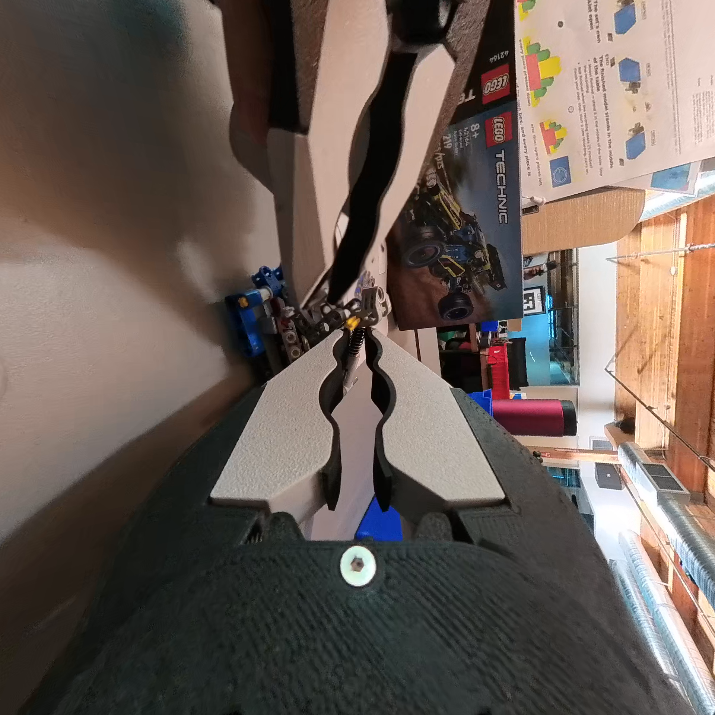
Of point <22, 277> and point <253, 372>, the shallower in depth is point <22, 277>.
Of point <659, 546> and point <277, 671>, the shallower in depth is point <277, 671>.
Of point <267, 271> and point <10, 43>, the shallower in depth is point <10, 43>.
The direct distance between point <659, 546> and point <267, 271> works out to 7343 mm.
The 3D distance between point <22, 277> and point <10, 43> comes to 66 mm.
